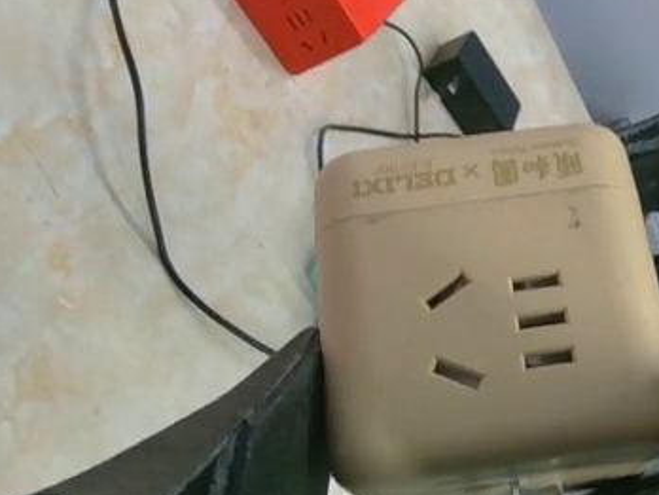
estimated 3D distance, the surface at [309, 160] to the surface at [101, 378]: 17.4 cm
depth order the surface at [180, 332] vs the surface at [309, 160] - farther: The surface at [309, 160]
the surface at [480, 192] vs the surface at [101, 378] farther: The surface at [101, 378]
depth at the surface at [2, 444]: 33.2 cm
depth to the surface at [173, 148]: 41.4 cm
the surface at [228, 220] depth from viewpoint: 42.7 cm
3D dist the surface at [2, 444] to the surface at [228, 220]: 14.5 cm
